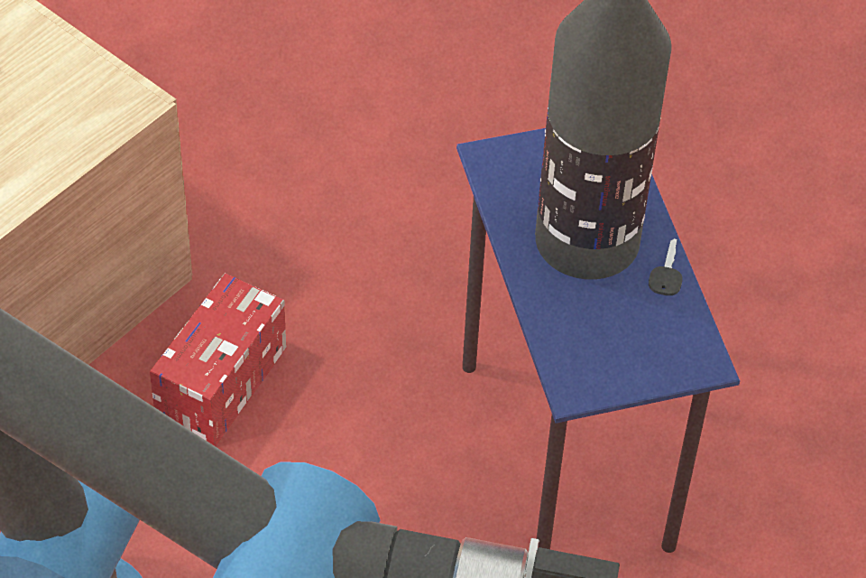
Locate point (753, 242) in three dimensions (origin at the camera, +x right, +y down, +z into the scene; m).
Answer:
(0.323, -0.047, 2.247)

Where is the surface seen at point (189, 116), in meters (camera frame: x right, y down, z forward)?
(-0.254, -0.180, 2.330)

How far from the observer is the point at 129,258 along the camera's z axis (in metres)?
2.082

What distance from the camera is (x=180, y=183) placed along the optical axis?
208.0cm

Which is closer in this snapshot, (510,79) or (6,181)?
(6,181)

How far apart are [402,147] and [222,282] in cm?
30.5

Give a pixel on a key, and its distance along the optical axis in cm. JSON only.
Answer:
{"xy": [666, 275], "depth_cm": 183.6}

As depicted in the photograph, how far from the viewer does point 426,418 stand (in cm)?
210.5

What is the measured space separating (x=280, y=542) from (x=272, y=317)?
0.510 meters

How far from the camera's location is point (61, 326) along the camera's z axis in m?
2.054

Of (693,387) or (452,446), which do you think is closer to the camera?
(693,387)

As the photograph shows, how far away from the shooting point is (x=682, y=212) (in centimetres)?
226.8

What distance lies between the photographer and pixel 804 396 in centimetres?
213.3

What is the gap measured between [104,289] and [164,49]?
0.403m

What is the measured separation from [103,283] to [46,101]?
0.183 metres

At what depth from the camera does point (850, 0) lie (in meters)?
2.461

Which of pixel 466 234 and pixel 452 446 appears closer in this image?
pixel 452 446

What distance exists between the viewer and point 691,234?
2.251 metres
